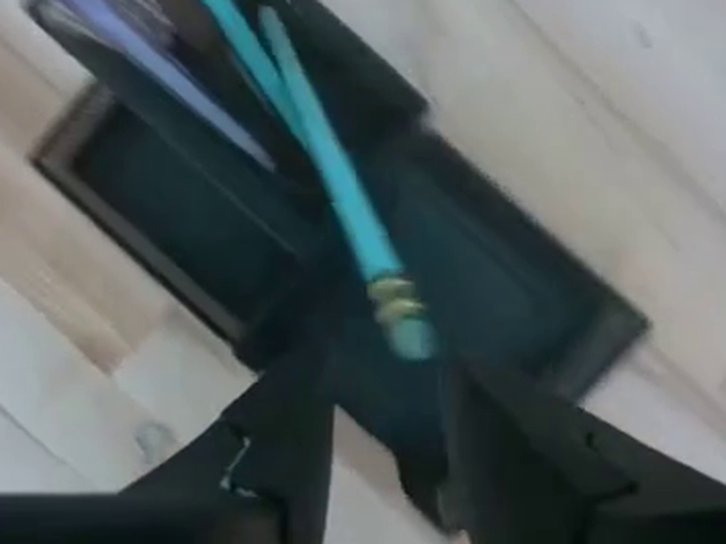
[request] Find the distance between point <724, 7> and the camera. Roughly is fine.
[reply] 267 mm
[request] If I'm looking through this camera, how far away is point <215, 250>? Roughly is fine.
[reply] 274 mm
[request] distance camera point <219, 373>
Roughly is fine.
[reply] 286 mm
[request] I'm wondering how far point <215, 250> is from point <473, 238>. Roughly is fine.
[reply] 107 mm
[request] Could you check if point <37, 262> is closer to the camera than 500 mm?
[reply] Yep
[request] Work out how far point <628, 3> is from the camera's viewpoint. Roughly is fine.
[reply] 267 mm
